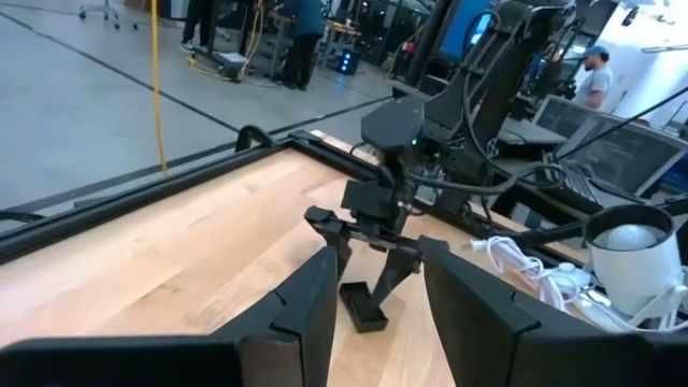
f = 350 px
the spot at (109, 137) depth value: 2.22 meters
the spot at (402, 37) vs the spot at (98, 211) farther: the spot at (402, 37)
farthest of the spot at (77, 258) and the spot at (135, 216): the spot at (135, 216)
